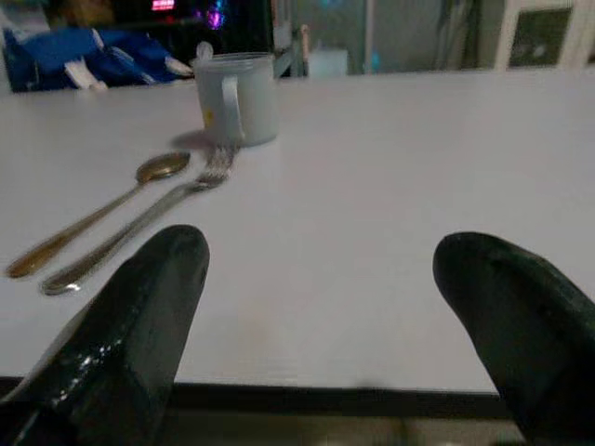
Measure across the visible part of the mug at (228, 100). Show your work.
Actual size ≈ 7.4 cm
Edge pixels: (200, 103), (276, 96)
Size in pixels = √((276 - 200)² + (103 - 96)²) = 76 px
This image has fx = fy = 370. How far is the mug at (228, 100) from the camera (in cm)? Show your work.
Depth = focal length × actual size / size in pixels = 370 × 7.4 / 76 = 36.0 cm
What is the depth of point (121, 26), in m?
0.894
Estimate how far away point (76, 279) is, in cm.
19.5
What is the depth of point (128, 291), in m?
0.066
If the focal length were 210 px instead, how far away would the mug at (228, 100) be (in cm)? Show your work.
Depth = focal length × actual size / size in pixels = 210 × 7.4 / 76 = 20.4 cm
